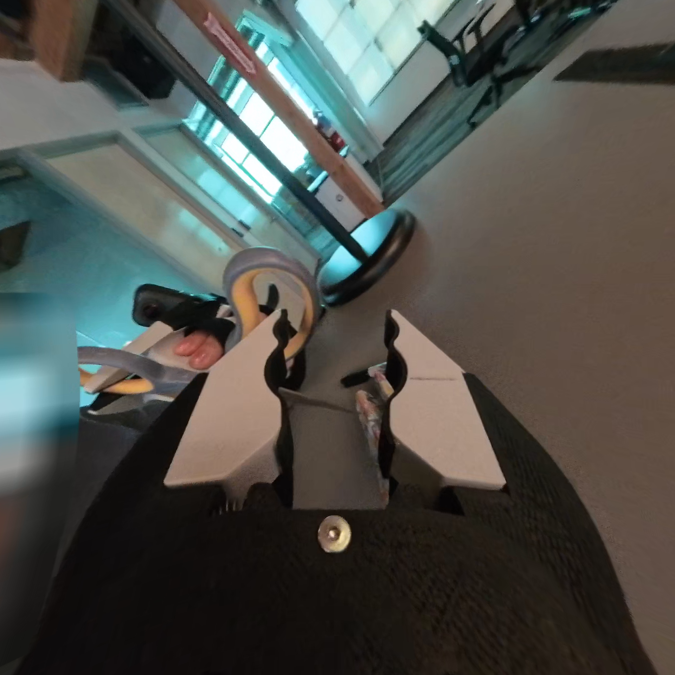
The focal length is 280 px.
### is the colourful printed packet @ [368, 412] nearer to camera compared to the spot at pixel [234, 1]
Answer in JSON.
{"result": true}

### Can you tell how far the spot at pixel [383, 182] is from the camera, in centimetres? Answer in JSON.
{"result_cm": 442.3}

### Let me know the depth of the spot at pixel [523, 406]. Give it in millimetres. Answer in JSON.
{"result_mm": 200}

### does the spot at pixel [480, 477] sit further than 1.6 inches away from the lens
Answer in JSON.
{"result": true}

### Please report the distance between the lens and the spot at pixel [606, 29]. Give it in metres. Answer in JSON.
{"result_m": 0.431}

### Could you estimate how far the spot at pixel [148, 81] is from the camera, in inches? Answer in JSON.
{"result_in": 125.9}

